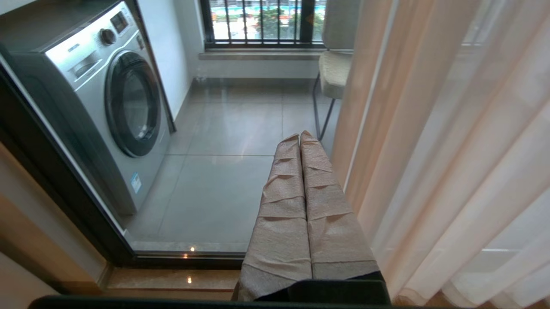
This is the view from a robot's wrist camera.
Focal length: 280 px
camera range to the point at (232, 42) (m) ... 1.872
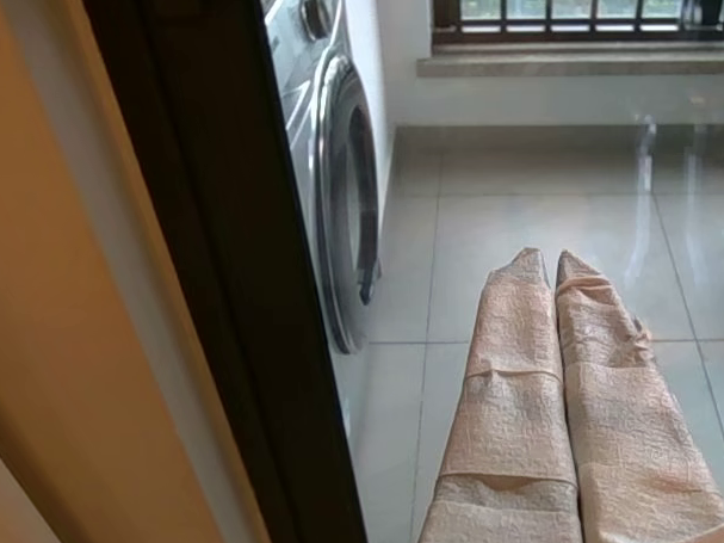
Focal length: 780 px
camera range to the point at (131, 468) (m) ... 0.711
